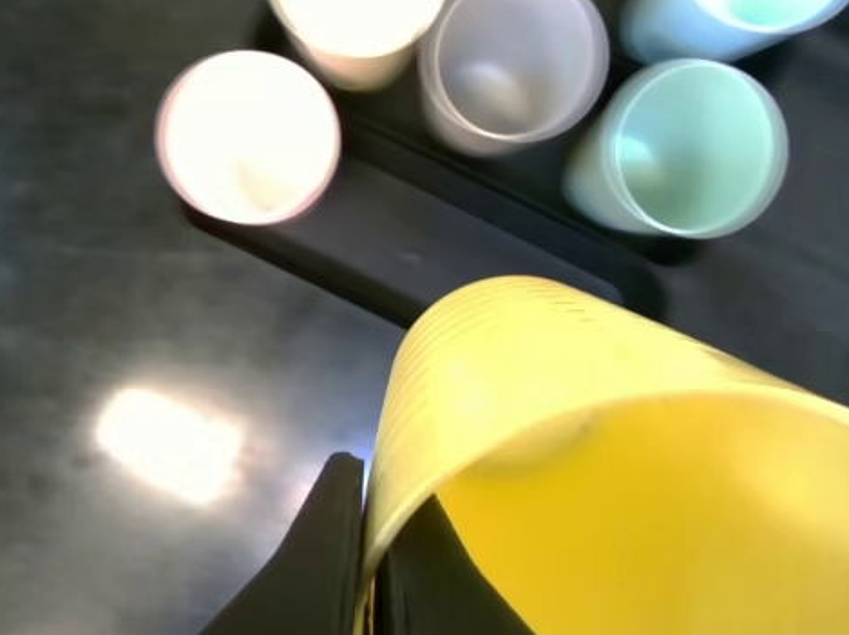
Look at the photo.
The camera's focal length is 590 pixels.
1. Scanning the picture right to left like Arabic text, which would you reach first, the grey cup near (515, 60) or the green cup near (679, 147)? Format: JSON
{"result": "the green cup"}
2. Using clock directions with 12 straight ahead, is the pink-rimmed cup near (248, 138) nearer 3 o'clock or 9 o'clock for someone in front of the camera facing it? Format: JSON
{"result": "3 o'clock"}
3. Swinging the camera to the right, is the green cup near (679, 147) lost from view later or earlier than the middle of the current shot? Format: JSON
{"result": "later"}
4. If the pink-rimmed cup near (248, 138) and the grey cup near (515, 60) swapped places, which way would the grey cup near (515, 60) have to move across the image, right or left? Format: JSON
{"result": "left"}
